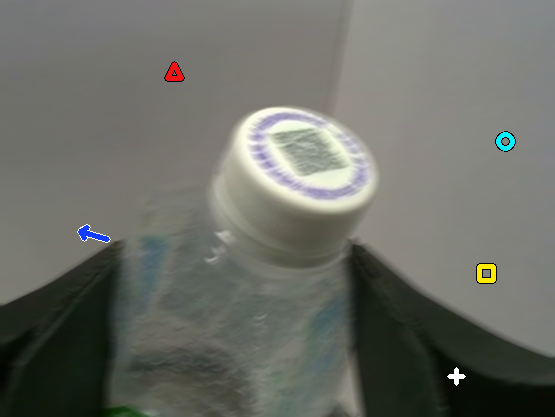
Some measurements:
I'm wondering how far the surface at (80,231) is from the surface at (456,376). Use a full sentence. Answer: Measured point to point, the surface at (456,376) and the surface at (80,231) are 0.288 m apart.
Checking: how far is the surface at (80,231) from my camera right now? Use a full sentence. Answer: The surface at (80,231) is at a depth of 0.319 m.
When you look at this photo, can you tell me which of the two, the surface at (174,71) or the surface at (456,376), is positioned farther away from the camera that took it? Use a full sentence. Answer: Between the surface at (174,71) and the surface at (456,376), the one lying at greater depth is the surface at (174,71).
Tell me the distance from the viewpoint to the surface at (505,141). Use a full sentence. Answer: From the lens, the surface at (505,141) is about 0.255 m away.
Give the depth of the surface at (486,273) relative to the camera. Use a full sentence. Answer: The surface at (486,273) has a depth from the camera of 0.284 m.
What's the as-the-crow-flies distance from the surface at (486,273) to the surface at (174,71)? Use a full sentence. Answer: Between the surface at (486,273) and the surface at (174,71), the distance is 0.201 m.
